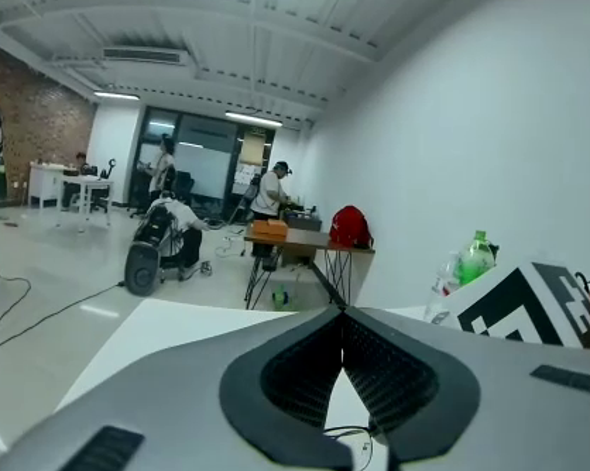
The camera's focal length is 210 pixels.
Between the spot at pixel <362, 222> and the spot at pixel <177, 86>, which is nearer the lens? spot at pixel <362, 222>
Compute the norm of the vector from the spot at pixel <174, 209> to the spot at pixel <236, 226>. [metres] 2.58
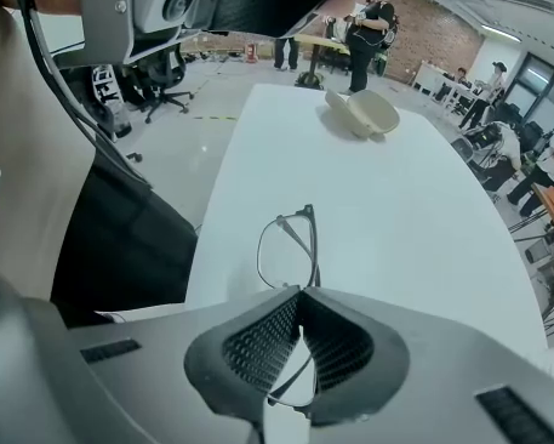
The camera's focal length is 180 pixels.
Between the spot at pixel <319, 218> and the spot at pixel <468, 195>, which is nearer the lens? spot at pixel <319, 218>
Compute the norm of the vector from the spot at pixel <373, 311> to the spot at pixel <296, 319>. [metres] 0.05
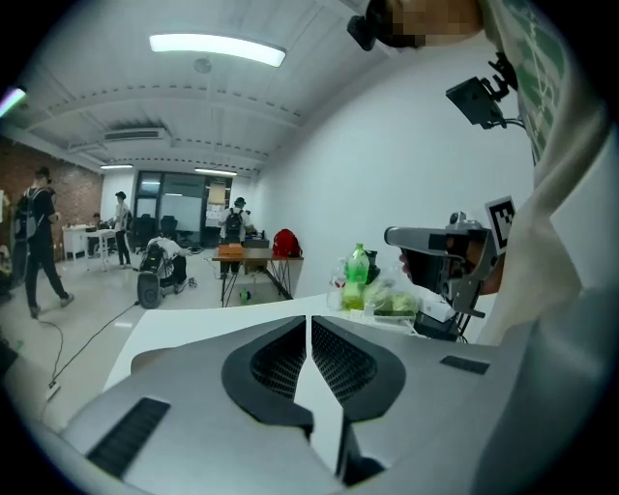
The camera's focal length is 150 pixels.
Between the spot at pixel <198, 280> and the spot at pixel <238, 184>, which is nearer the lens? spot at pixel <198, 280>
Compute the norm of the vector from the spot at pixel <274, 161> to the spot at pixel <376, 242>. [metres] 3.00
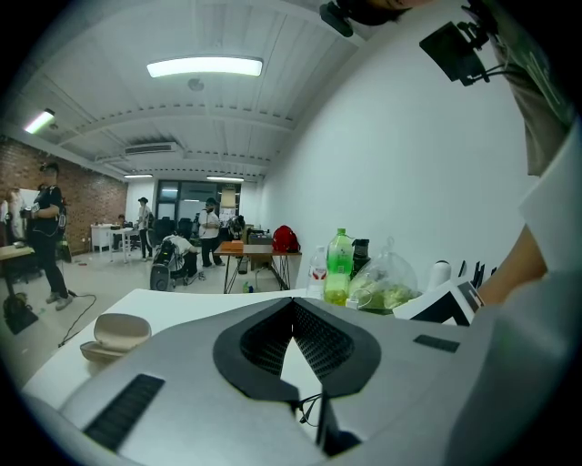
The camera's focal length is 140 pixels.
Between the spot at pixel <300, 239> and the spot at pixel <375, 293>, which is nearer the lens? spot at pixel <375, 293>
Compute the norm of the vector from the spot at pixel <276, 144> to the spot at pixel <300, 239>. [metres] 2.42
